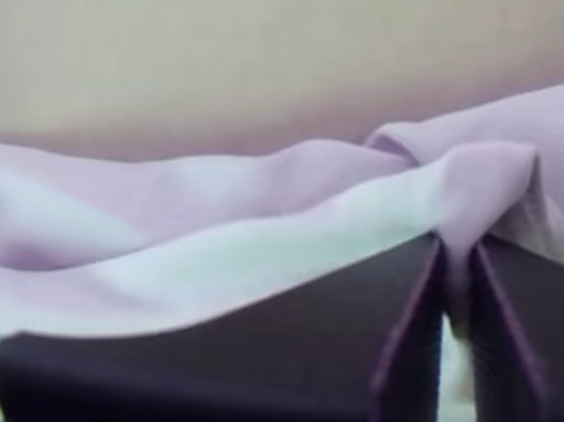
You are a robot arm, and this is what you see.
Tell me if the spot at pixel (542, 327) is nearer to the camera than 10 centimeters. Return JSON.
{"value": true}
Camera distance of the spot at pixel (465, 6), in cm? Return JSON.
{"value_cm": 19.6}
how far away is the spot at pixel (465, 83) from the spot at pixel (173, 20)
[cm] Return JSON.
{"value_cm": 14.2}
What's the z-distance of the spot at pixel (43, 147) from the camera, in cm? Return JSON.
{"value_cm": 34.4}
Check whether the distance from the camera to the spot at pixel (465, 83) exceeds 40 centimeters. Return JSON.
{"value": false}
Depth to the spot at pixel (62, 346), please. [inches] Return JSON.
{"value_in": 2.0}
